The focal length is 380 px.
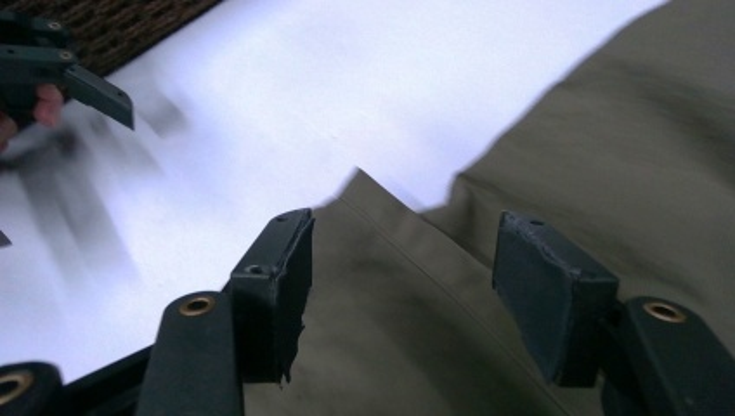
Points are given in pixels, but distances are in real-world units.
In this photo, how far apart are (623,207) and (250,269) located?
0.162 meters

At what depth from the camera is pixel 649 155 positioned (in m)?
0.166

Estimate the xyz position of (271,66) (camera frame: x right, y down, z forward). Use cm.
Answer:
(-6.9, -10.4, 27.2)

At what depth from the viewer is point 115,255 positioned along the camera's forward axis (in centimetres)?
21.7

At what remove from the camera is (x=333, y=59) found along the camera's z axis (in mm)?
261

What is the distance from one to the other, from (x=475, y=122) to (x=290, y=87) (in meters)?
0.127

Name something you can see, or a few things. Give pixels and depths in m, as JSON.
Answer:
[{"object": "garment", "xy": [460, 290], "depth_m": 0.158}]

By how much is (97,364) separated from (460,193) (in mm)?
197

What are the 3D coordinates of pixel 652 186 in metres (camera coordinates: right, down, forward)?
(0.123, -0.010, 0.160)

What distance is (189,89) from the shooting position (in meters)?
0.281

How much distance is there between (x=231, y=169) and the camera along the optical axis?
0.231 m

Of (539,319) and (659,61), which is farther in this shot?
(659,61)

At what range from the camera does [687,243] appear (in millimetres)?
149

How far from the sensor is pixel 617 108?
0.183 m

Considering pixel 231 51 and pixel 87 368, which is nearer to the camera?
pixel 87 368

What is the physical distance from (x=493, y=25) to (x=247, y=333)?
25.0cm

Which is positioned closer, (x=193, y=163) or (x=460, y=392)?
(x=460, y=392)

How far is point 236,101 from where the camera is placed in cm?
26.2
